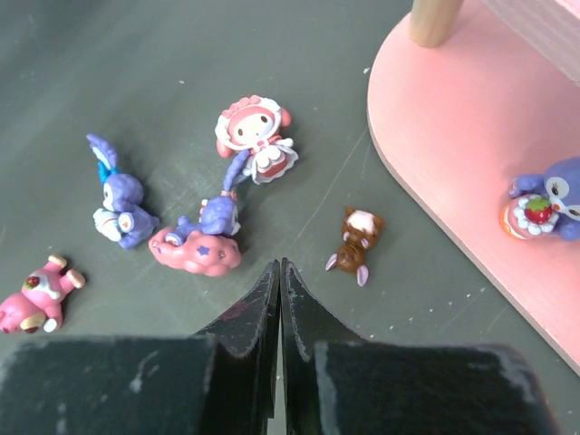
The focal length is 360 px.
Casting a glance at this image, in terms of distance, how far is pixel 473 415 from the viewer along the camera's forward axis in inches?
1.20

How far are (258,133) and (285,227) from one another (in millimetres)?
74

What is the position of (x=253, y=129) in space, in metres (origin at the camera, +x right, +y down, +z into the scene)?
(-0.026, -0.066, 0.256)

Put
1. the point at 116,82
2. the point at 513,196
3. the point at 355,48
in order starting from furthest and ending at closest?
the point at 116,82
the point at 355,48
the point at 513,196

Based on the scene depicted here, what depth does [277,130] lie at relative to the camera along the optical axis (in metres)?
0.268

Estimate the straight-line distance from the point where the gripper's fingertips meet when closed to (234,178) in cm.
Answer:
12.7

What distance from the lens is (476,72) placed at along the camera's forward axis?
9.66 inches

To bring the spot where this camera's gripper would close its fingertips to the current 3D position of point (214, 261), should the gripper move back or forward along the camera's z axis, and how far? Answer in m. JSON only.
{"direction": "forward", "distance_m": 0.083}

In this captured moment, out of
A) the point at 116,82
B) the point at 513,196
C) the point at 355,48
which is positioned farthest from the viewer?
the point at 116,82

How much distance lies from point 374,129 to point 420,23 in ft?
0.251

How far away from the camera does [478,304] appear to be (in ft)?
0.814

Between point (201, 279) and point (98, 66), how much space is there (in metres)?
0.226

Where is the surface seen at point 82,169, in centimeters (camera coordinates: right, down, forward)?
(-18.6, -4.6, 31.4)

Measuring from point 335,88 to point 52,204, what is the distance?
268mm

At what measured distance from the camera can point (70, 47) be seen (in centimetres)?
33.9

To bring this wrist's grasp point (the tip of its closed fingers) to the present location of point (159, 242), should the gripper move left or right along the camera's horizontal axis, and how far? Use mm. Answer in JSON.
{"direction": "left", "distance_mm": 82}

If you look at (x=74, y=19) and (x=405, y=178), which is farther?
(x=74, y=19)

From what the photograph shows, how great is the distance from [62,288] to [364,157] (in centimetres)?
26.2

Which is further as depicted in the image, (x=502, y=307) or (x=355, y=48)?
(x=355, y=48)

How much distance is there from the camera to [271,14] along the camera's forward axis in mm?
311

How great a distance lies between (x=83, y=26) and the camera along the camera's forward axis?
0.340 m

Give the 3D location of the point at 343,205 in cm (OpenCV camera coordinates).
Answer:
(4.1, -1.2, 27.5)

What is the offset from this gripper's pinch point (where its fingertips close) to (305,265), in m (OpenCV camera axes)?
(0.016, 0.014, 0.122)

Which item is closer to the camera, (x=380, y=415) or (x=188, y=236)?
(x=380, y=415)

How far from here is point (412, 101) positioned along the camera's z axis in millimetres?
250

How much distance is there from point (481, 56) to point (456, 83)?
27 millimetres

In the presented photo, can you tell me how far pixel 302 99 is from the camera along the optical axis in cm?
29.4
